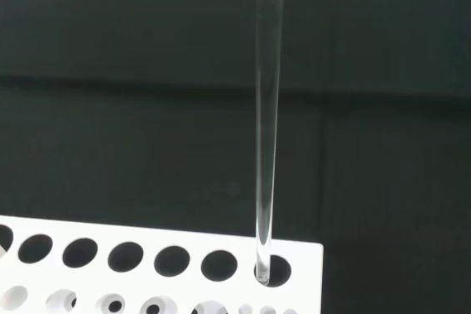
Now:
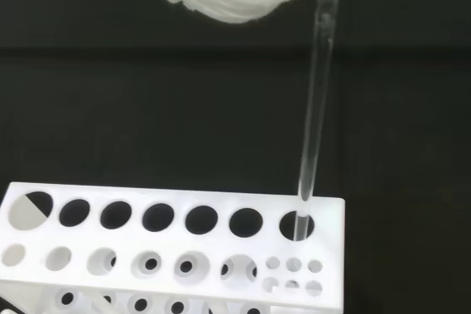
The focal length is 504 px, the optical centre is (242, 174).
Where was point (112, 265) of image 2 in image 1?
[72, 306]
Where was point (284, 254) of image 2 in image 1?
[257, 301]
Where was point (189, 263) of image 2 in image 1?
[157, 307]
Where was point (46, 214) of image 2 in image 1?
[5, 249]
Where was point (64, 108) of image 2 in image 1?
[35, 139]
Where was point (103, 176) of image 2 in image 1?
[71, 211]
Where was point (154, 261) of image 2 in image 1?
[119, 303]
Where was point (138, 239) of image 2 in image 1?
[102, 280]
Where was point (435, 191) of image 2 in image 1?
[413, 241]
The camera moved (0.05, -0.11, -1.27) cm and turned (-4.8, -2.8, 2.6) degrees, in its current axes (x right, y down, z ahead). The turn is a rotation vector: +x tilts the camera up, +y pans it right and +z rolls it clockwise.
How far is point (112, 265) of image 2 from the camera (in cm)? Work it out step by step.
Match in image 1: (72, 306)
Lens distortion: small
Without the rotation = (72, 306) rotated by (4.8, 2.8, -2.6) degrees = (107, 267)
Shift in x = 107 − 112 = -5 px, too small to triangulate
Depth ≈ 32.4 cm
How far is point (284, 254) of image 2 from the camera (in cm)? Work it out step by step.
Match in image 1: (257, 301)
Lens distortion: small
Without the rotation = (257, 301) rotated by (4.8, 2.8, -2.6) degrees = (286, 256)
Shift in x = 286 − 284 = 2 px, too small to triangulate
Depth ≈ 30.1 cm
